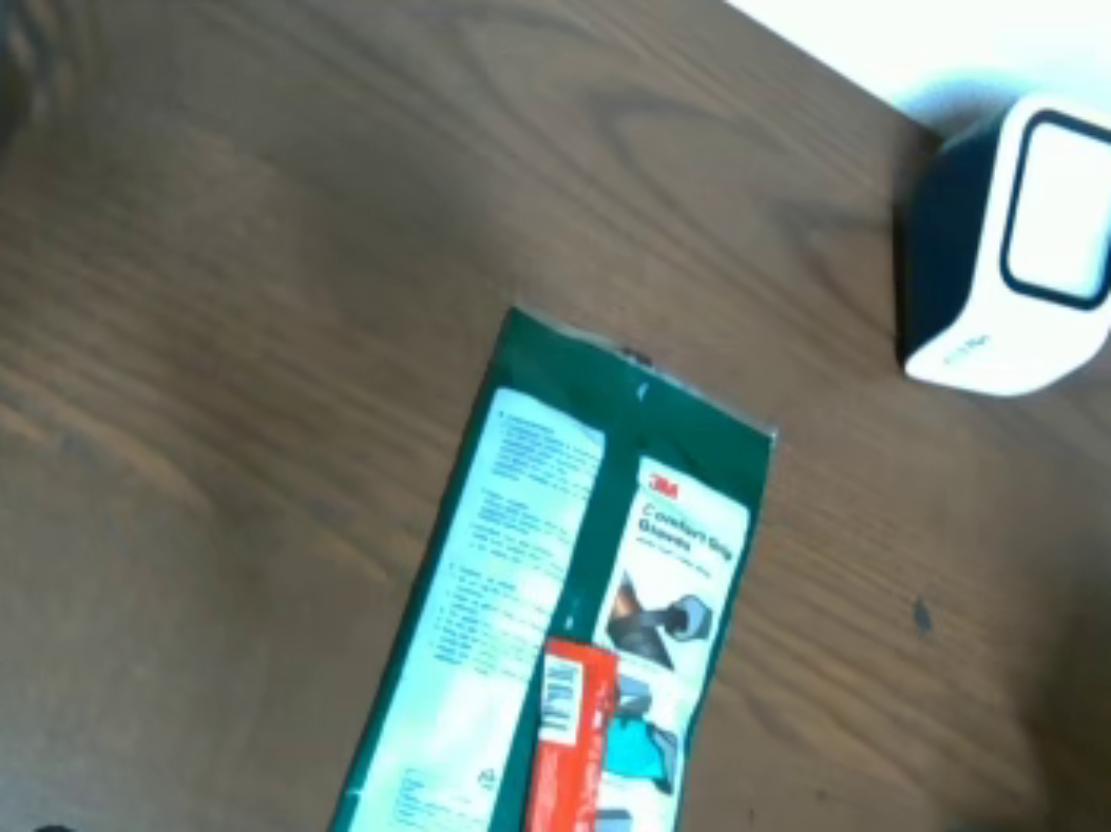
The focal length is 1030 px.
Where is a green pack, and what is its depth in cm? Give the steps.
Location: (609, 476)
Edge pixels: (383, 676), (682, 769)
Span in the image = sqrt((682 - 383)^2 + (769 - 676)^2) = 313 px
Real span: about 12.8 cm
Depth = focal length * real span / span in the image = 1030 * 12.8 / 313 = 42.1 cm
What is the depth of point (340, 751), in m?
0.382
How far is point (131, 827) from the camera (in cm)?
35.2
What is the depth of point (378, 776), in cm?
37.8
